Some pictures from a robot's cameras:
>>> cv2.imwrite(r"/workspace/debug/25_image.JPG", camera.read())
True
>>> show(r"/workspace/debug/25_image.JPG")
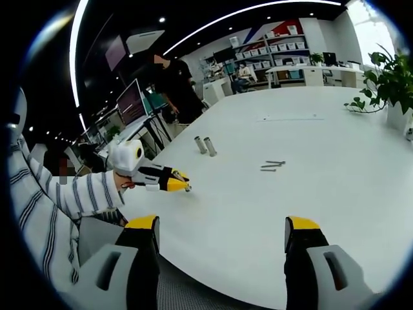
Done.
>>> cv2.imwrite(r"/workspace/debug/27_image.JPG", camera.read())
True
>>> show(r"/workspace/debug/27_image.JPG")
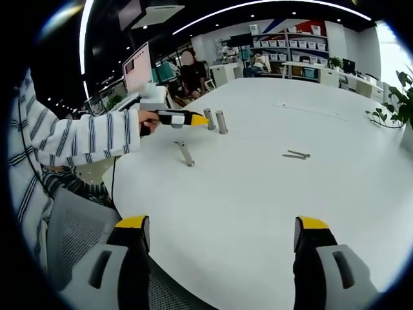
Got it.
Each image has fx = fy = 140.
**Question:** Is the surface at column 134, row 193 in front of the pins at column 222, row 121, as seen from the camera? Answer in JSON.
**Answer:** {"value": true}

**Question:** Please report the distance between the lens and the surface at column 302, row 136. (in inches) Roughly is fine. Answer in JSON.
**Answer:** {"value_in": 12}

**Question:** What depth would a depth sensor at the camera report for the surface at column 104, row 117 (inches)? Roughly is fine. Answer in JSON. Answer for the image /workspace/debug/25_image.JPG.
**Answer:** {"value_in": 151}

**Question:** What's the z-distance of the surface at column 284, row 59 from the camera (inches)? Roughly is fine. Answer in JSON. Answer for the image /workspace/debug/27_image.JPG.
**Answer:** {"value_in": 135}

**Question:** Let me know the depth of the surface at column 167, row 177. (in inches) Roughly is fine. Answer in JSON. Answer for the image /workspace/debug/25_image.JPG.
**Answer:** {"value_in": 12}

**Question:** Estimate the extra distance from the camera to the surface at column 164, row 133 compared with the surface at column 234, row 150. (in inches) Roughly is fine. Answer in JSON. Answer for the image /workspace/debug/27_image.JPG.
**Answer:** {"value_in": 7}

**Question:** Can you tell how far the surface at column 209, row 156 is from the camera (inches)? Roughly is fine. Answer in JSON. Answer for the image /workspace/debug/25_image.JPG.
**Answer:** {"value_in": 18}

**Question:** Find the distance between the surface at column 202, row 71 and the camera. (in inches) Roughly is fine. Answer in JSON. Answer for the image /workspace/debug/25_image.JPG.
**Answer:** {"value_in": 197}

